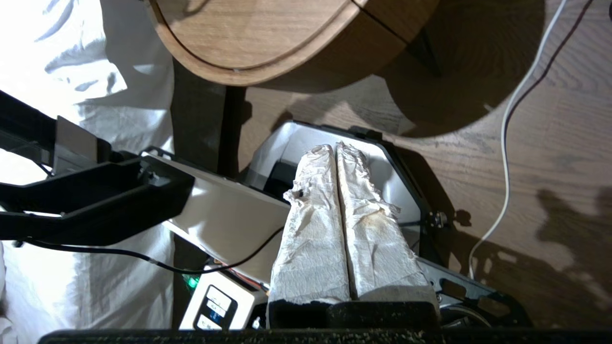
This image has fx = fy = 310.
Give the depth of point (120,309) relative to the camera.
about 89.6 cm
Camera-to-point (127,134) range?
about 77.1 cm
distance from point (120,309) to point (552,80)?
about 126.6 cm
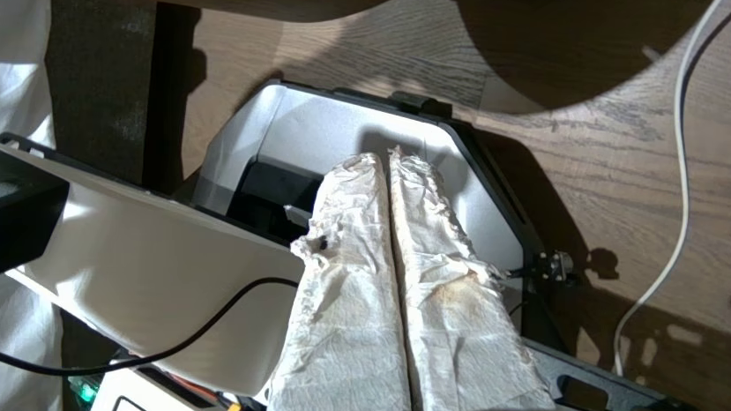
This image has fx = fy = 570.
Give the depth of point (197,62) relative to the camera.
about 106.9 cm
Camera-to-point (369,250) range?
about 8.9 cm
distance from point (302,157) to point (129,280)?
about 39.5 cm
